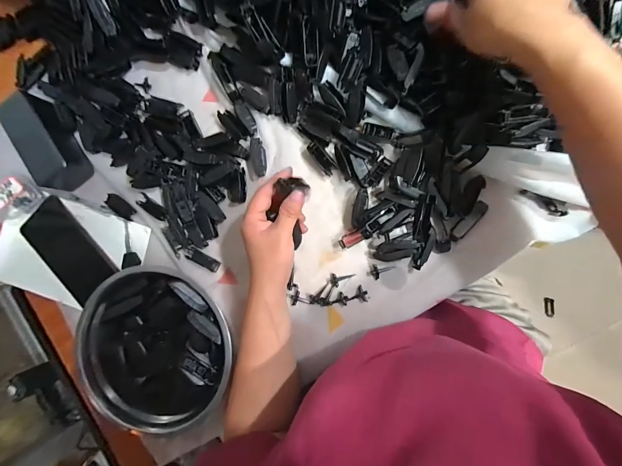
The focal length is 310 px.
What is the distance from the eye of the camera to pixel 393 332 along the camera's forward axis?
348 mm

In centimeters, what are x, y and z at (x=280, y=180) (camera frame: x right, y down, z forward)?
(-3.1, -5.4, 30.9)

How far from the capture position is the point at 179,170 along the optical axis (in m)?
0.42

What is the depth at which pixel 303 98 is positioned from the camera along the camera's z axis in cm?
39.4

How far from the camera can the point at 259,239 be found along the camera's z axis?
320mm

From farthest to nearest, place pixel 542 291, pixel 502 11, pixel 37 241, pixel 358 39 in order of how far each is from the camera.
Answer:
pixel 542 291 → pixel 37 241 → pixel 358 39 → pixel 502 11

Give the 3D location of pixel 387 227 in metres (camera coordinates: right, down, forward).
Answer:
(0.094, -0.006, 0.373)

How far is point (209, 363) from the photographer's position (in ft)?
1.29

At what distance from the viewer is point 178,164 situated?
0.42 meters

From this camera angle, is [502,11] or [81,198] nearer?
[502,11]

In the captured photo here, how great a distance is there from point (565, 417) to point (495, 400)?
0.04 metres

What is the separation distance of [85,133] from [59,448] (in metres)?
1.07

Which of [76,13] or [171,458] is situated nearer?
[76,13]

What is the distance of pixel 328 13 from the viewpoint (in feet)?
1.16

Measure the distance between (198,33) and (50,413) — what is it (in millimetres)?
1148

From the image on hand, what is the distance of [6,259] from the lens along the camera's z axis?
451 millimetres

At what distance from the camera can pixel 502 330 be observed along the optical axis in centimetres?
40.8

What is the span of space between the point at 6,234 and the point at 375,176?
1.740 feet

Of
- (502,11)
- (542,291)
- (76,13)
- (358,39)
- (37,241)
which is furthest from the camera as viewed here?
(542,291)

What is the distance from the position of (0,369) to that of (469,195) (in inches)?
64.92

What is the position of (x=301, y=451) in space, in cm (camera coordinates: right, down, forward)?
(-0.7, 17.1, 23.9)

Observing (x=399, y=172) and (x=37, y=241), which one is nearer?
(x=399, y=172)

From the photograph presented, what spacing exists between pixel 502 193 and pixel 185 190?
40.0cm
